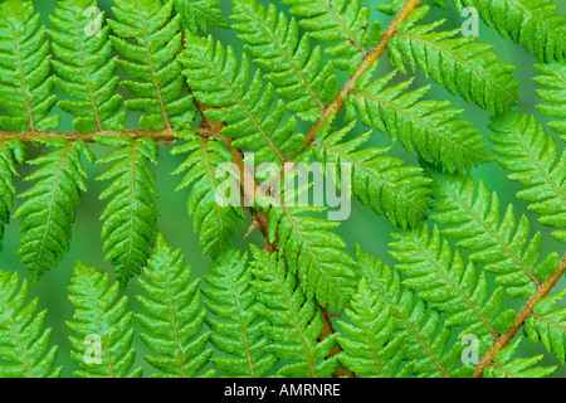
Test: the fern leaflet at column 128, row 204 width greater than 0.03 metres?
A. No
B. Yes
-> A.
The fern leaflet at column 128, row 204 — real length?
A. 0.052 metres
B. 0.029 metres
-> A.
